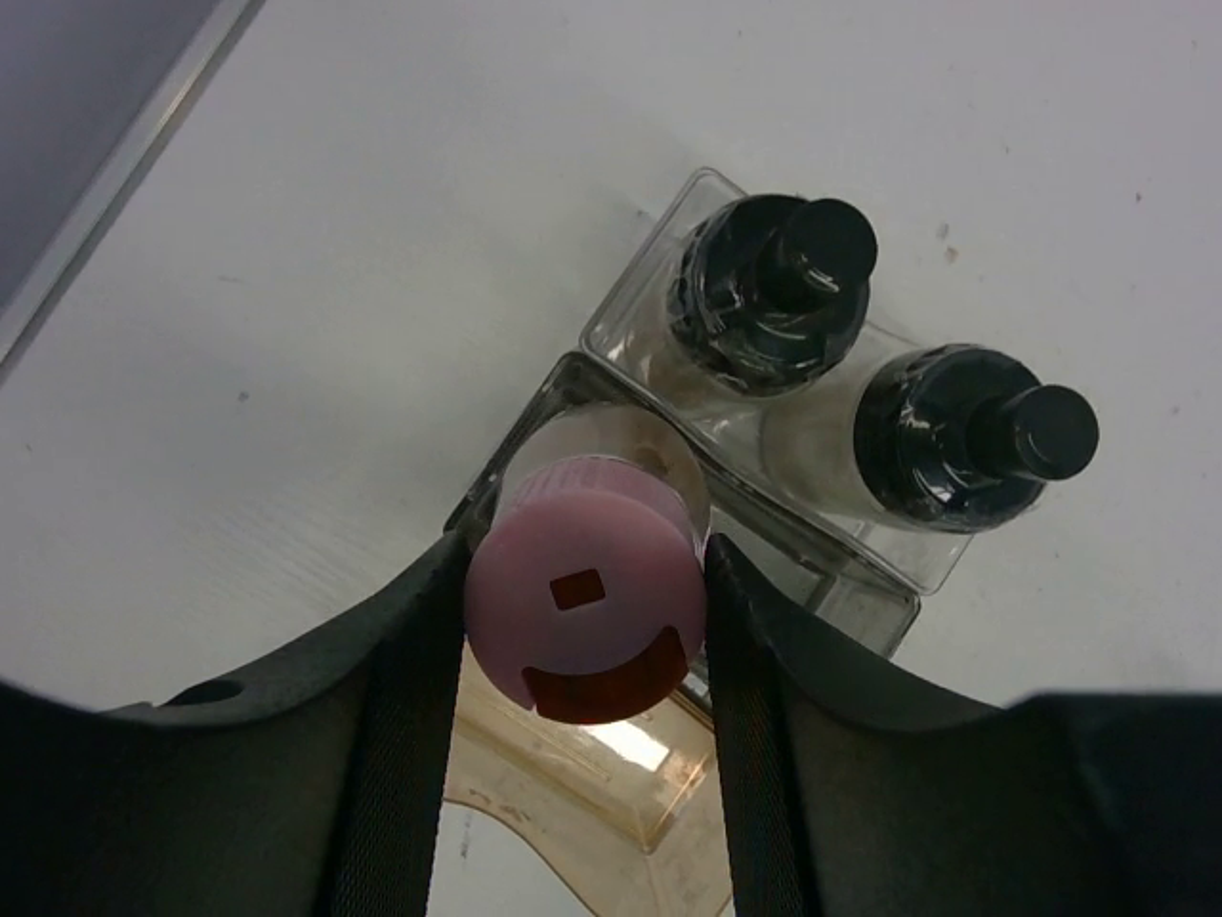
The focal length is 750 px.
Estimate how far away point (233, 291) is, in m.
0.31
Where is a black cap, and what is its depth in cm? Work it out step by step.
Location: (1037, 434)
Opposite edges: (1032, 388), (1032, 478)
Size in the image = 478 − 388 = 90 px
Real size ≈ 2.3 cm
Distance from the camera = focal length × real size ÷ size in the image = 750 × 2.3 ÷ 90 = 19.2 cm
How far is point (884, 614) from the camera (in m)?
0.28
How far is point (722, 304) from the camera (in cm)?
21.0
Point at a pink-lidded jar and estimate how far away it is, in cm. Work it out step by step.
Location: (587, 574)
Opposite edges: (472, 558), (701, 568)
Size in the image = √((701 − 472)² + (568 − 558)²) = 229 px
Real size ≈ 4.0 cm
Distance from the camera = focal length × real size ÷ size in the image = 750 × 4.0 ÷ 229 = 13.1 cm
